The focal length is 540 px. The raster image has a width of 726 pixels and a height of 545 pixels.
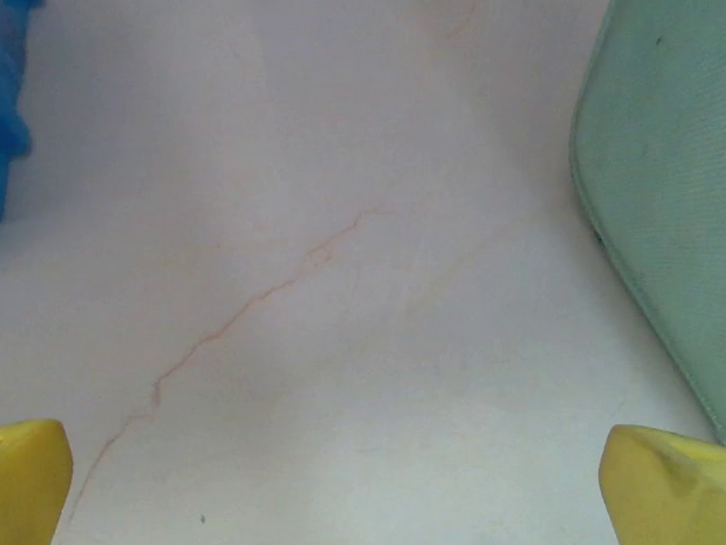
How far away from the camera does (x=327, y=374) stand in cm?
18.8

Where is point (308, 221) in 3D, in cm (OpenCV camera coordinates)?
(-2.3, -2.1, 22.2)

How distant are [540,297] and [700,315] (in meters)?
0.051

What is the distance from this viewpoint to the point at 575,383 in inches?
7.20

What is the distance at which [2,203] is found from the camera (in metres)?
0.232

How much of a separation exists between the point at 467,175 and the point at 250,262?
0.324 feet

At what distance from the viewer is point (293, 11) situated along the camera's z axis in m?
0.302

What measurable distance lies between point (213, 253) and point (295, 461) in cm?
9.0

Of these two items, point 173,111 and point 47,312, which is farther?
point 173,111

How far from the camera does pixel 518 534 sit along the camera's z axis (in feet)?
0.525

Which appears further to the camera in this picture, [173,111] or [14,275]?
[173,111]

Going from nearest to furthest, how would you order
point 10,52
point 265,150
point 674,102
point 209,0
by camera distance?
point 674,102 < point 265,150 < point 10,52 < point 209,0

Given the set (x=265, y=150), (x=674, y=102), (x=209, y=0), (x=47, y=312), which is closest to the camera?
(x=674, y=102)

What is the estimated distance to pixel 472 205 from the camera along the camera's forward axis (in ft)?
0.733

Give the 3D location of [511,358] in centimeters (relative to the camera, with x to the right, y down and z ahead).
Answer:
(5.0, 2.9, 18.8)

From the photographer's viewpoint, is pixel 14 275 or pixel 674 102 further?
pixel 14 275

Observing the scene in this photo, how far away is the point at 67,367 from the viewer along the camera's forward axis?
0.631 feet

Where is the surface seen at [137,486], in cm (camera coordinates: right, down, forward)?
(-7.2, 6.9, 17.0)

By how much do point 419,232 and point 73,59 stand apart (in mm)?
225

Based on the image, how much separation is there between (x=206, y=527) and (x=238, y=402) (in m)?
0.039

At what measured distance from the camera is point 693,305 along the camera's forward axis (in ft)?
0.541

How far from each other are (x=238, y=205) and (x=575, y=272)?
0.452ft

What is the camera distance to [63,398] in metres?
0.186
